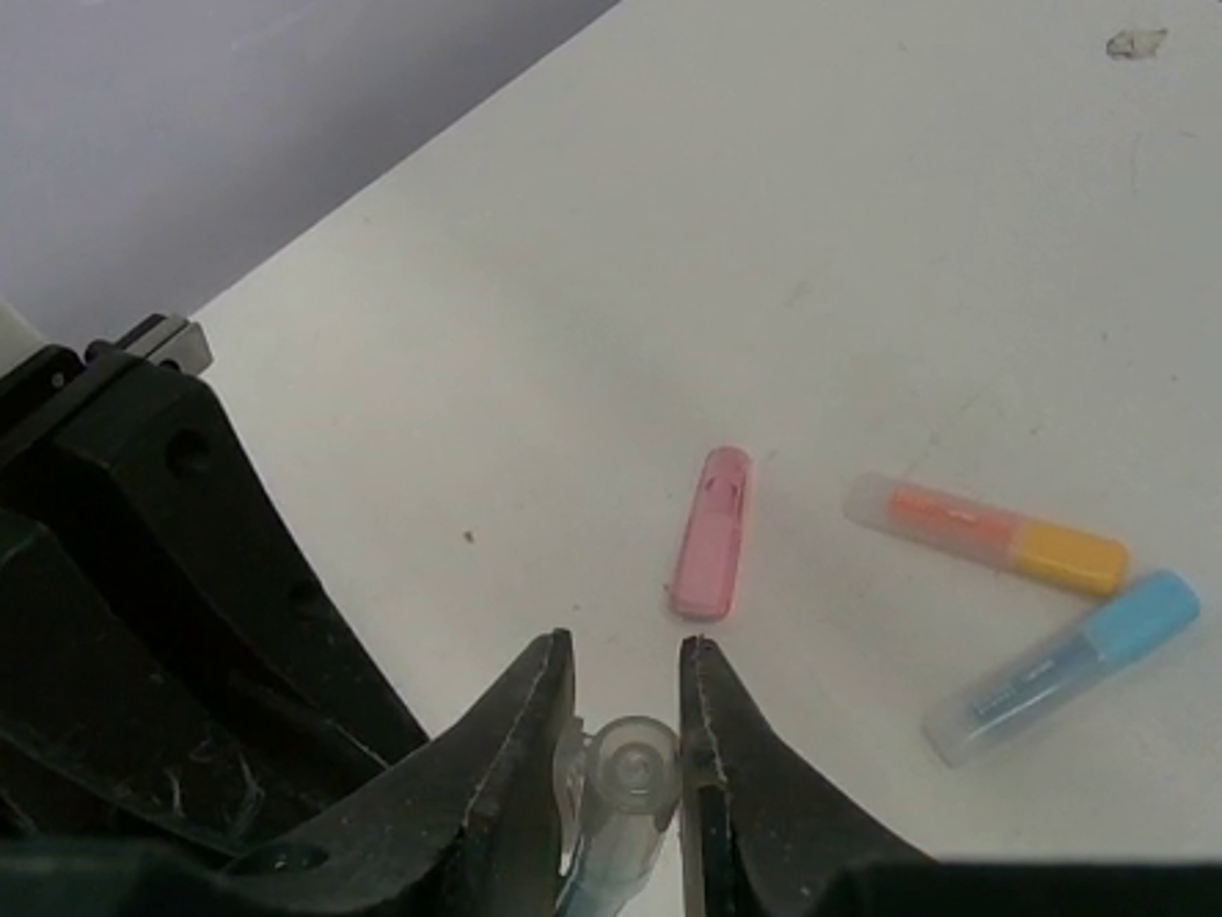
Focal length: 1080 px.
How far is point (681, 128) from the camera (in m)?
0.619
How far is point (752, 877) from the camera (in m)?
0.070
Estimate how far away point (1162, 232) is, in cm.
51.9
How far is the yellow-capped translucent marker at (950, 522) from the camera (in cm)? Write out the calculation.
Physical size: about 12.0 cm
Edges: (851, 494), (1123, 573)
Apparent size = sqrt((1123 - 851)^2 + (573 - 494)^2) = 283 px
Depth = focal length * physical size / apparent size = 1080 * 12.0 / 283 = 45.8 cm
